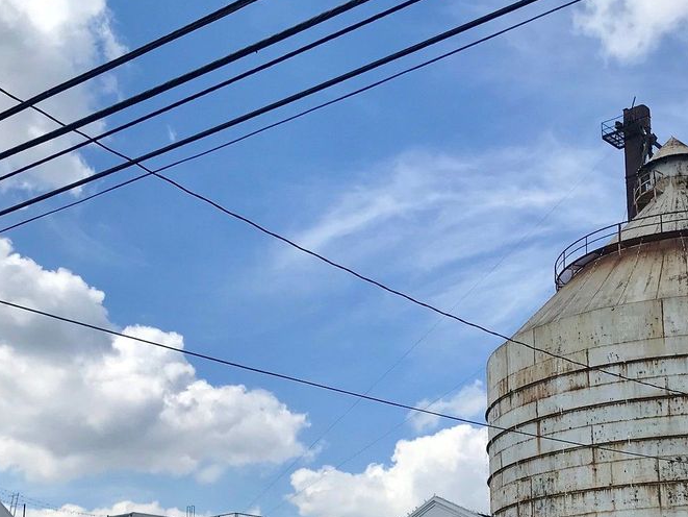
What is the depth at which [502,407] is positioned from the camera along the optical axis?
4457cm

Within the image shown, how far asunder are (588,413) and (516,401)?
369 cm

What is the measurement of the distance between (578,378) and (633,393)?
2117 millimetres

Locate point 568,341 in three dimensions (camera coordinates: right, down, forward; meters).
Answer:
(7.60, 2.80, 41.78)

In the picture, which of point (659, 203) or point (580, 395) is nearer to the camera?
point (580, 395)

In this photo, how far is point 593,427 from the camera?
39.9m

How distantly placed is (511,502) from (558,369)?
505 cm

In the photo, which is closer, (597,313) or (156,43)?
(156,43)

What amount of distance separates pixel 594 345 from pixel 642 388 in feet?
7.70

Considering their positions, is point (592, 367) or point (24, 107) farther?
point (592, 367)

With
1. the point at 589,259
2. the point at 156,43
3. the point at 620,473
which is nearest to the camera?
the point at 156,43

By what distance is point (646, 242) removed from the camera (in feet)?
150

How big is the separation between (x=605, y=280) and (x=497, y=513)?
9165 millimetres

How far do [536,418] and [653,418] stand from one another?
4.53 m

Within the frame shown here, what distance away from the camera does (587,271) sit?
47.4m

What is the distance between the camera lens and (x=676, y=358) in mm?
39262

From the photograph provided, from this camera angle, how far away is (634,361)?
39871 mm

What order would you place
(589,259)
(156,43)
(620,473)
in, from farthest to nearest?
(589,259)
(620,473)
(156,43)

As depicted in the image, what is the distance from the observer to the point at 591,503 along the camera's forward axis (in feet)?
128

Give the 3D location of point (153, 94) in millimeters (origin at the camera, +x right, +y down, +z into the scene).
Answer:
(-2040, -1759, 13403)

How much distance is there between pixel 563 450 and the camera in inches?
1596

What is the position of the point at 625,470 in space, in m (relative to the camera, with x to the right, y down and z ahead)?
(8.82, 6.65, 38.77)

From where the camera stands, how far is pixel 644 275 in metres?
43.3
